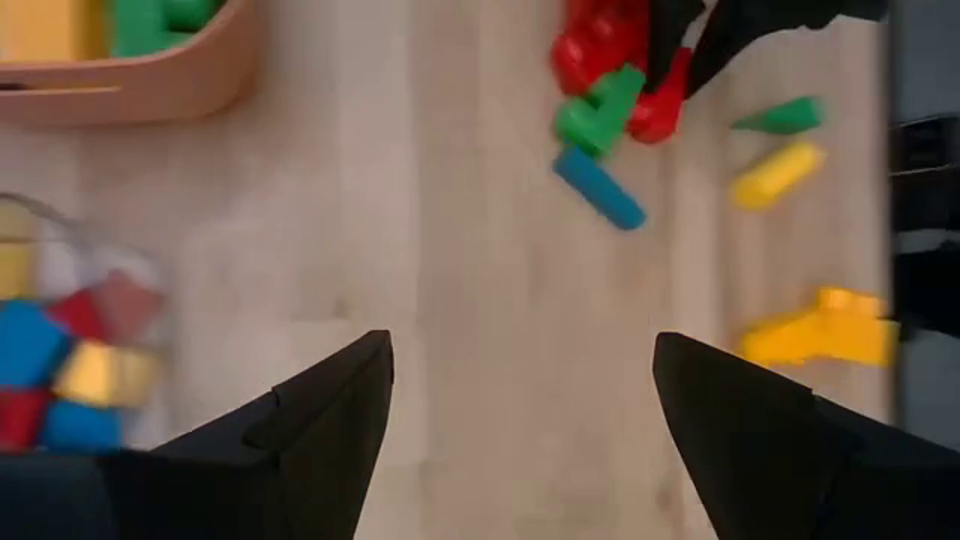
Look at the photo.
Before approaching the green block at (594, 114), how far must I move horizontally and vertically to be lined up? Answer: Right: 6.2cm; up: 4.6cm.
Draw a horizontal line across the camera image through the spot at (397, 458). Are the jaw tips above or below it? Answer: Above.
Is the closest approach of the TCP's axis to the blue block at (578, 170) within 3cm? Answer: No.
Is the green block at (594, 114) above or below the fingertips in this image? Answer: Above.
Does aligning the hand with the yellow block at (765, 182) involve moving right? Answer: Yes.
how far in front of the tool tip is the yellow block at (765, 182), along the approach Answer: ~28.3cm.
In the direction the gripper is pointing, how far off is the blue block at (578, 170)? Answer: ~23.5cm.
